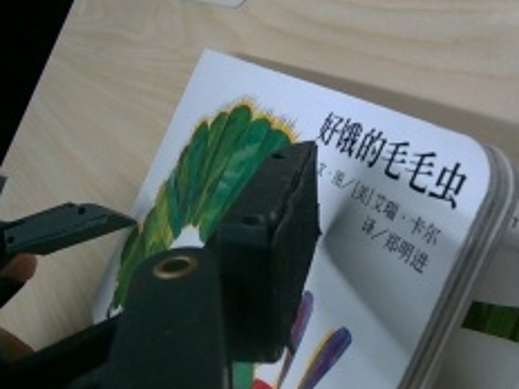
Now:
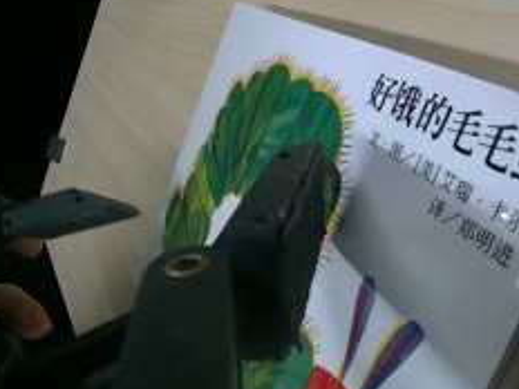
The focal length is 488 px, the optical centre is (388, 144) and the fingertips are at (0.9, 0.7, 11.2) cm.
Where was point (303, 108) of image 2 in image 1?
[261, 144]
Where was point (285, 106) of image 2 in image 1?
[245, 142]
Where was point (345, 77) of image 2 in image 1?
[300, 116]
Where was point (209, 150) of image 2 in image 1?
[171, 185]
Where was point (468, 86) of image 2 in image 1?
[401, 122]
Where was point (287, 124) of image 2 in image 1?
[246, 158]
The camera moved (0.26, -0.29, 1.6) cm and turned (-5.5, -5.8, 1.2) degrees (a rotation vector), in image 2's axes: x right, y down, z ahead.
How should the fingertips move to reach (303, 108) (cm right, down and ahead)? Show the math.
Match in image 1: (261, 144)
Lens distortion: small
Without the rotation = (261, 144) rotated by (5.5, 5.8, -1.2) degrees = (312, 100)
Disparity in x = 312 - 303 = 9 px, too small to triangulate
Depth ≈ 14.3 cm
Right of the camera = (x - centre x) × depth / focal length = (303 - 388) × 14.3 / 488 = -2.5 cm
Down from the camera = (y - centre y) × depth / focal length = (108 - 144) × 14.3 / 488 = -1.1 cm
Offset = (right, down, depth) - fingertips = (-2.5, -1.1, 14.3) - (0.9, 0.7, 11.2) = (-3.4, -1.8, 3.1) cm
Is that point where the fingertips would close? no
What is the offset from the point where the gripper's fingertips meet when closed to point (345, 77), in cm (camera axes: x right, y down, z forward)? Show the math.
Match in image 1: (300, 116)
Lens distortion: too large to triangulate
Depth ≈ 12.7 cm
Right of the camera = (x - centre x) × depth / focal length = (345 - 388) × 12.7 / 488 = -1.1 cm
Down from the camera = (y - centre y) × depth / focal length = (77 - 144) × 12.7 / 488 = -1.7 cm
Offset = (right, down, depth) - fingertips = (-1.1, -1.7, 12.7) - (0.9, 0.7, 11.2) = (-2.0, -2.4, 1.5) cm
Is that point where the fingertips would close? no
